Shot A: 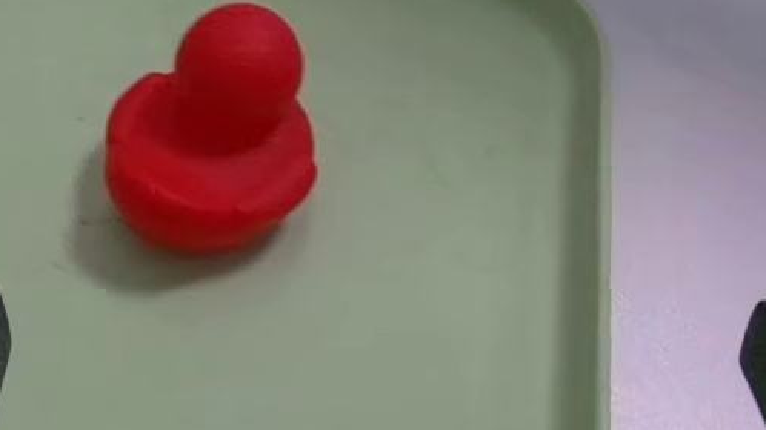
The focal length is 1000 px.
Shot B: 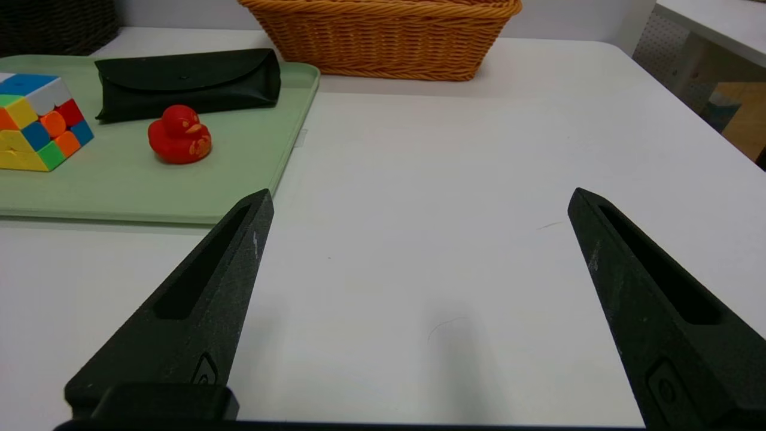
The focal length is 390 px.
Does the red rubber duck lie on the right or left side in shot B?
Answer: left
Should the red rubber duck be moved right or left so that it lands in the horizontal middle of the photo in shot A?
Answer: right
